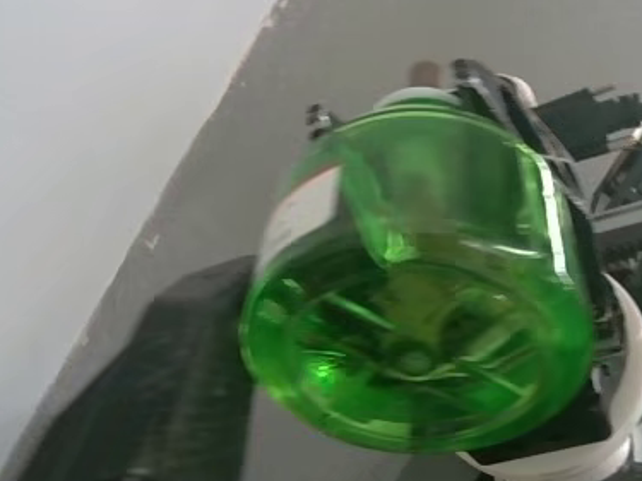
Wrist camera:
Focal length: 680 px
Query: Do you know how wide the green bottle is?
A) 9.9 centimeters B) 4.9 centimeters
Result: B
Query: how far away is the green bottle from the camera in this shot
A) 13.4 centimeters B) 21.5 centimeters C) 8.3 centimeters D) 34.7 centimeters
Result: C
